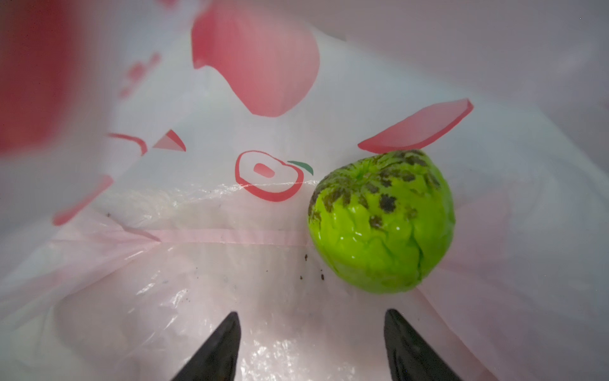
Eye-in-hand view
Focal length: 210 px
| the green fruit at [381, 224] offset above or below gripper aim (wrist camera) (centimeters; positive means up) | 3.2 |
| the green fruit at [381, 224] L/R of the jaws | right |
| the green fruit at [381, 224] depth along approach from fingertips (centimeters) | 2.2 |
